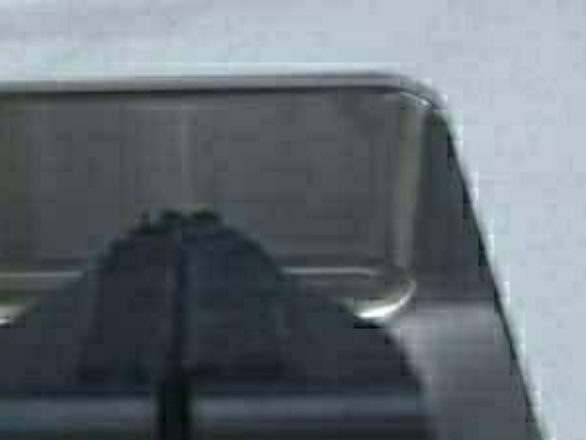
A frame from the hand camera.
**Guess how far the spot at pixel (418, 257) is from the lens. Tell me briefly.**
0.831 metres, roughly.

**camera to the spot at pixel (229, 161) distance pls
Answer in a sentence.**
The spot at pixel (229, 161) sits about 0.839 metres away.

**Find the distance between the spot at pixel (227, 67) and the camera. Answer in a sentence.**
Its depth is about 0.815 metres.

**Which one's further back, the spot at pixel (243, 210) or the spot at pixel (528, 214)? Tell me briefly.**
The spot at pixel (243, 210).

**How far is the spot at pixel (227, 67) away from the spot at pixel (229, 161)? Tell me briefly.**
Roughly 0.065 metres.

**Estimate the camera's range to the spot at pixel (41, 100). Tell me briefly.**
Around 0.807 metres.

